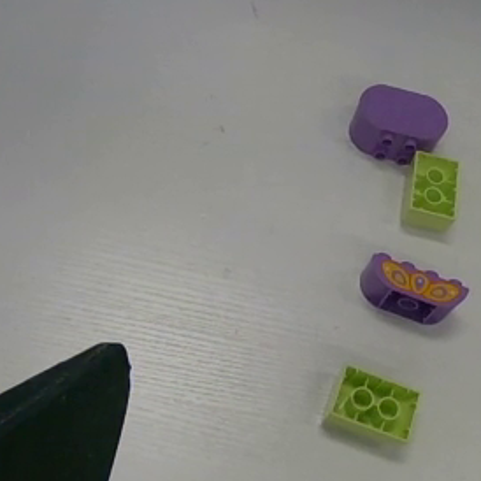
1. The purple brick at (395, 122) wider than 100 mm? True or false?
false
2. Does the purple brick at (395, 122) need moving right or left to be centred horizontally in the frame?
left
3. If we moved the lime-green brick at (434, 178) instead of the camera, which way sideways would it need to go to be horizontally centred in the photo?
left
